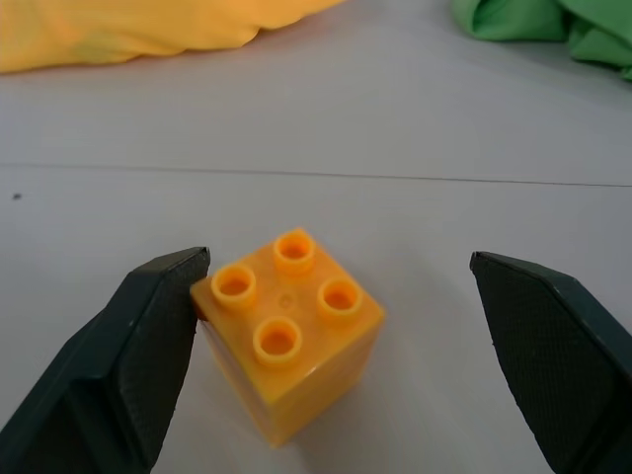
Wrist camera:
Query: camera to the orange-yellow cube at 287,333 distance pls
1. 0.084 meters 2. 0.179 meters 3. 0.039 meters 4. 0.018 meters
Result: 1
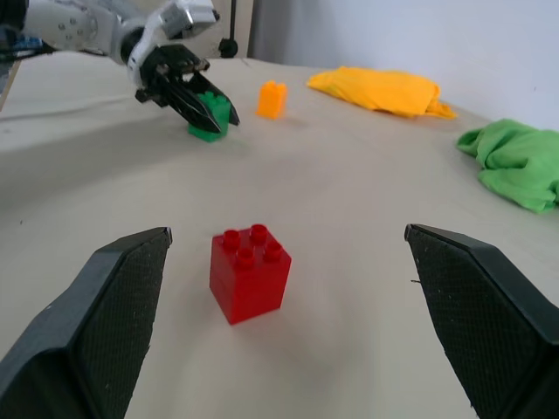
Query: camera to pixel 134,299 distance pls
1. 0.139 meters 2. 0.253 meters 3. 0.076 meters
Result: 3
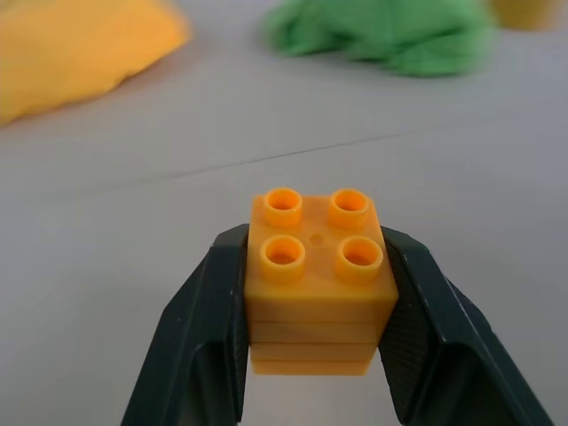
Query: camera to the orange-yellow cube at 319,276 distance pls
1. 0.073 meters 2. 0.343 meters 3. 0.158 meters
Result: 1
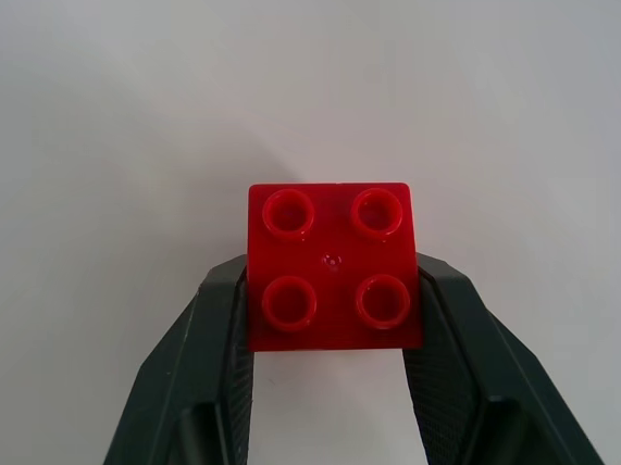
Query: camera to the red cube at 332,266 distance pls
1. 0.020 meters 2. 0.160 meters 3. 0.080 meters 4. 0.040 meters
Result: 3
